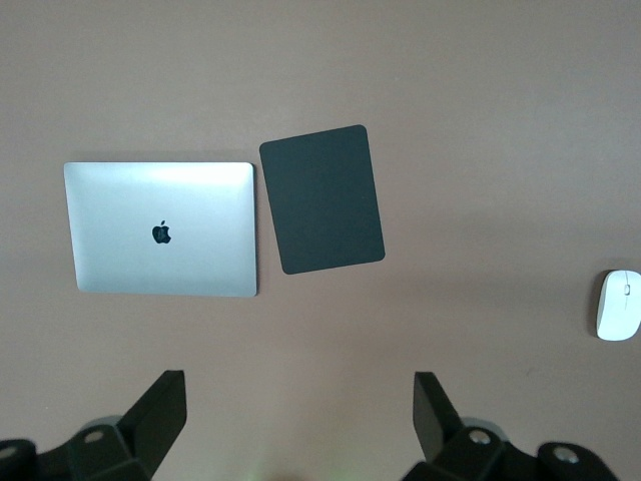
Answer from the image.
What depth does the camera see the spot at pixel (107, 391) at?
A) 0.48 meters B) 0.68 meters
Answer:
B)
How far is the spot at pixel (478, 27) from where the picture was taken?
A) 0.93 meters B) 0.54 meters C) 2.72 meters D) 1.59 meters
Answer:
B)
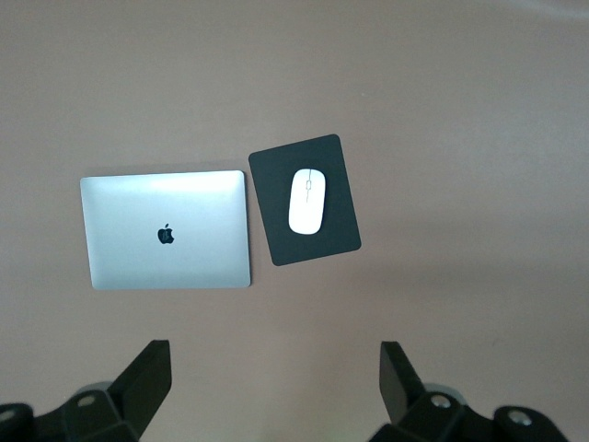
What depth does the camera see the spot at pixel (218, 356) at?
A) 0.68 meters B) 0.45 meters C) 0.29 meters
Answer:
A)
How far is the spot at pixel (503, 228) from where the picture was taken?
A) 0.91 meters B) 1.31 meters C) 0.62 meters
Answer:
C)
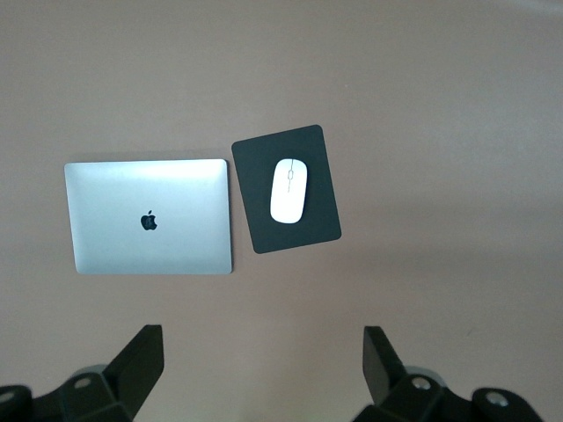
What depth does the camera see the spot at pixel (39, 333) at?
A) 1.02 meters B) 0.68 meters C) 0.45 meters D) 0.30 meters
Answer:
B)
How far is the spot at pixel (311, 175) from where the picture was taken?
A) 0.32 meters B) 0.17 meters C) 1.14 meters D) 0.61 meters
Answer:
D)
